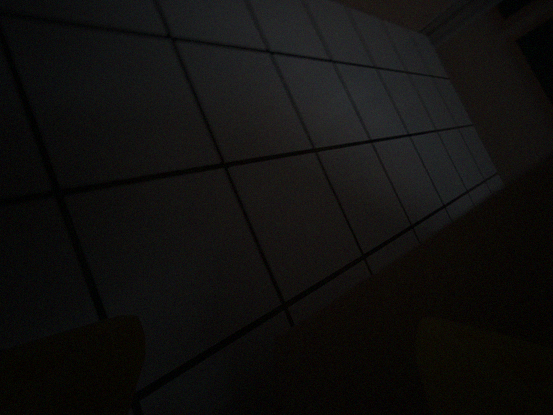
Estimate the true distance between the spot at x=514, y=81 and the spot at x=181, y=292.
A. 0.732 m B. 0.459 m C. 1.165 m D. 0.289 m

A. 0.732 m

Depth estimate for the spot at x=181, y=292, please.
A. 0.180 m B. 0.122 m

A. 0.180 m

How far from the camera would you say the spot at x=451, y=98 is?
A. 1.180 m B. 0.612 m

B. 0.612 m

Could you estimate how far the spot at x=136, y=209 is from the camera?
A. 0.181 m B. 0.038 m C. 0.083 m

A. 0.181 m

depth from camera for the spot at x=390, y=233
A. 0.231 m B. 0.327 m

B. 0.327 m

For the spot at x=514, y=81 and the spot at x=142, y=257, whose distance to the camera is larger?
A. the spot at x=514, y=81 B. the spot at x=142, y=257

A. the spot at x=514, y=81

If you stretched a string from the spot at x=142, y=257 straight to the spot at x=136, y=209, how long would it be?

0.026 m

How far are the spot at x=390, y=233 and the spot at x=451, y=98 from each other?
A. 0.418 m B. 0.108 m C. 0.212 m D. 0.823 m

A. 0.418 m

